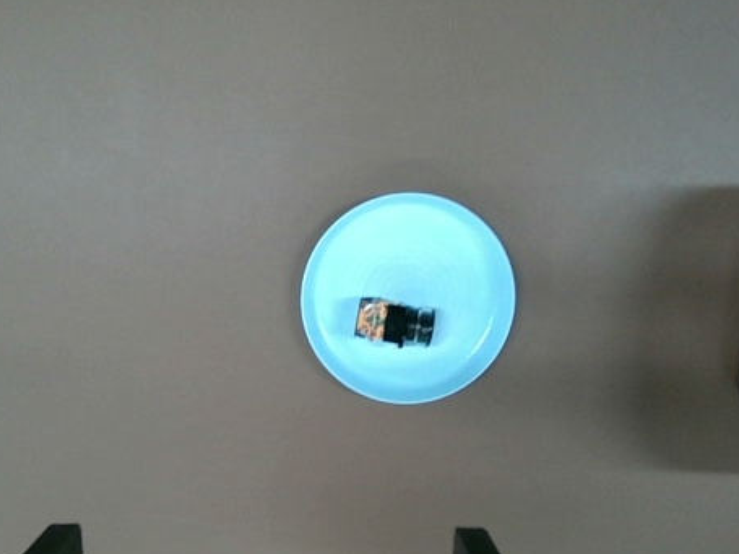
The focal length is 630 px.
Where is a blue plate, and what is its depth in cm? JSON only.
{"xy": [408, 247], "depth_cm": 55.6}
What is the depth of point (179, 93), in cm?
55.2
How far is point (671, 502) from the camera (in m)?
0.581
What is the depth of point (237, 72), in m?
0.545
